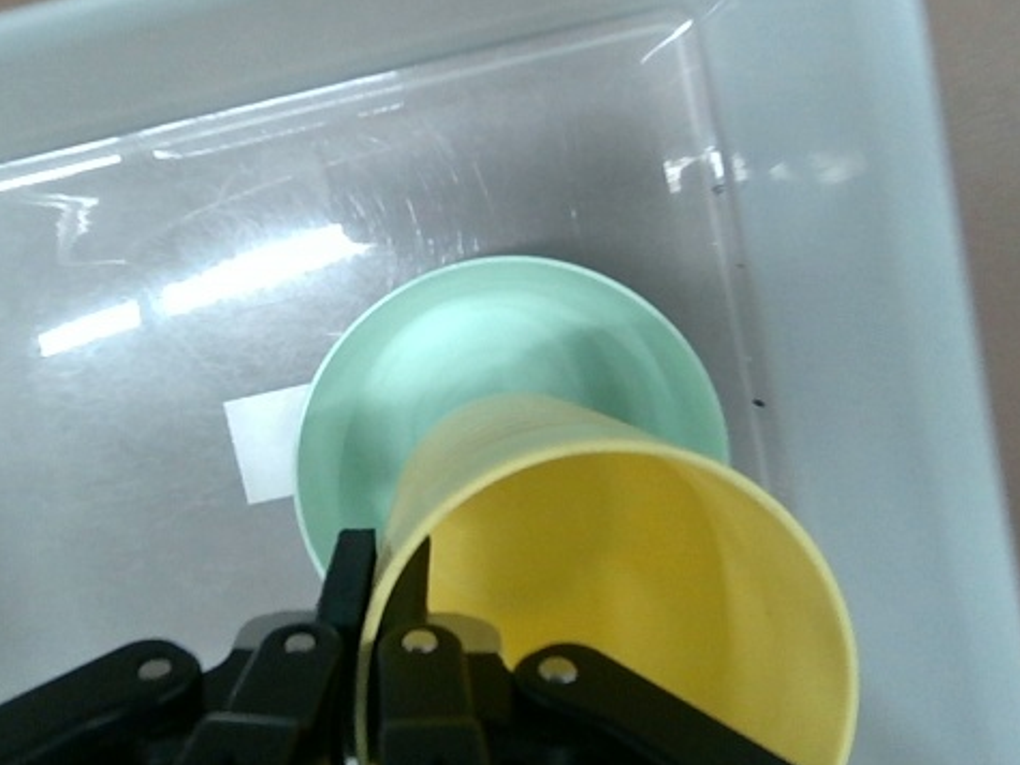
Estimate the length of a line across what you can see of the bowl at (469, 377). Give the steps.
Physical size ≈ 11.0 cm
Edge pixels: (294, 442), (682, 339)
Size in the image = √((682 − 294)² + (442 − 339)²) = 401 px
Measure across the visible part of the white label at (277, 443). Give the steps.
Physical size ≈ 3.5 cm
Edge pixels: (266, 395), (289, 495)
Size in the image = √((289 − 266)² + (495 − 395)²) = 103 px
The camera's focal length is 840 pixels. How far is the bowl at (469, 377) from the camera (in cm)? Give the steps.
Distance from the camera = focal length × physical size / size in the image = 840 × 11.0 / 401 = 23.0 cm
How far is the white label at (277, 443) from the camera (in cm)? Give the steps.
Distance from the camera = focal length × physical size / size in the image = 840 × 3.5 / 103 = 28.5 cm
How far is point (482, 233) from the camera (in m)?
0.27
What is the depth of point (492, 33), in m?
0.26
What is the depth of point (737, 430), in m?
0.27
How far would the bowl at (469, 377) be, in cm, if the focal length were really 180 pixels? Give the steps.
Distance from the camera = focal length × physical size / size in the image = 180 × 11.0 / 401 = 4.9 cm
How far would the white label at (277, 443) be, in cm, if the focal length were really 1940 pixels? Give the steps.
Distance from the camera = focal length × physical size / size in the image = 1940 × 3.5 / 103 = 65.9 cm
